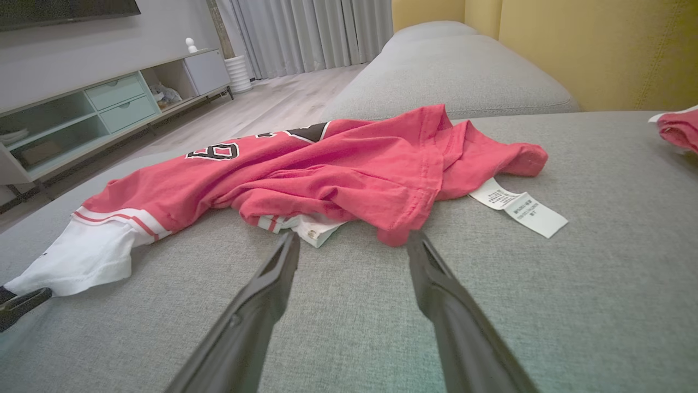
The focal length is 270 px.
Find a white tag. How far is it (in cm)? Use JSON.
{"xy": [527, 210], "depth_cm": 18.9}
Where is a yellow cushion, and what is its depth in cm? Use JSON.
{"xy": [614, 47], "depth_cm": 45.3}
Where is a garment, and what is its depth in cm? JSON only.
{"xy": [340, 171], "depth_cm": 20.2}
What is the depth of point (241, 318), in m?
0.068
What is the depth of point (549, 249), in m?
0.164
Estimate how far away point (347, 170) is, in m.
0.204
